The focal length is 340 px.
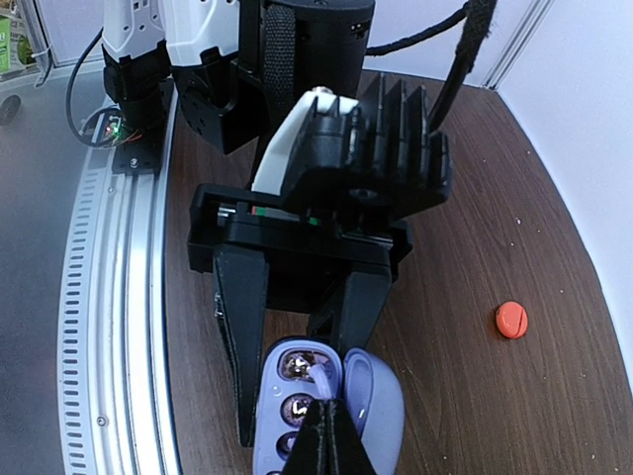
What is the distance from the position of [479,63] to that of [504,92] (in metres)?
0.10

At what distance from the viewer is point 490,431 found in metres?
0.32

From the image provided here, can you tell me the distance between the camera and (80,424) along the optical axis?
0.24 m

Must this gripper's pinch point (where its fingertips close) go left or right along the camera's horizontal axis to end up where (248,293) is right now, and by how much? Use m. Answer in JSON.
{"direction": "left", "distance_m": 0.028}

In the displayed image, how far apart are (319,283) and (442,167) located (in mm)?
94

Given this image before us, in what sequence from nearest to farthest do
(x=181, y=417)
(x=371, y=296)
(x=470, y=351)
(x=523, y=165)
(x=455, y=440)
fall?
(x=371, y=296) < (x=181, y=417) < (x=455, y=440) < (x=470, y=351) < (x=523, y=165)

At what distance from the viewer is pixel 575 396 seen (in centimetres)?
36.0

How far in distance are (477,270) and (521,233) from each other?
0.14 m

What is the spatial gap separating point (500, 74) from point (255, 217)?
0.84m

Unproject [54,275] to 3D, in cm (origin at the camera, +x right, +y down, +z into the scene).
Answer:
(-31.0, 4.7, 30.3)

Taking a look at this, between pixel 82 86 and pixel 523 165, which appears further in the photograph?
pixel 523 165

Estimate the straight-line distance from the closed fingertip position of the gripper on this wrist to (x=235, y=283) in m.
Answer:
0.06

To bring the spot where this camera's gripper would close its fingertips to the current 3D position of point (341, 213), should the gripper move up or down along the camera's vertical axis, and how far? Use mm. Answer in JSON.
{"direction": "up", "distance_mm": 61}

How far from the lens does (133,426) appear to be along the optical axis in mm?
258

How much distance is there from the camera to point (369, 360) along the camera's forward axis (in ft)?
0.32

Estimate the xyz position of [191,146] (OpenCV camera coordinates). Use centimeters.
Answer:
(-18.0, -12.2, 43.0)

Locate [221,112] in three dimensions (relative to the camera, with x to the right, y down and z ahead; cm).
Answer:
(-6.5, -8.0, 20.1)

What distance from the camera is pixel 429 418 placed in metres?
0.32

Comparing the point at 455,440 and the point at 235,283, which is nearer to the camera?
the point at 235,283

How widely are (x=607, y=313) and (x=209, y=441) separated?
66.1 cm

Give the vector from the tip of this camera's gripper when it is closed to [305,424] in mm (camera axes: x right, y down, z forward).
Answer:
(-6, -7, -16)

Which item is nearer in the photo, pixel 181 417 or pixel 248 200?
pixel 248 200

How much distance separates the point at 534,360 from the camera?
377mm

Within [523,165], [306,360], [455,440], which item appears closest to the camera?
[306,360]

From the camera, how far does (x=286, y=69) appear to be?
0.15 metres

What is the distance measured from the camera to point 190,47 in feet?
0.59

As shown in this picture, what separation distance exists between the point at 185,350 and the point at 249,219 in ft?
0.79
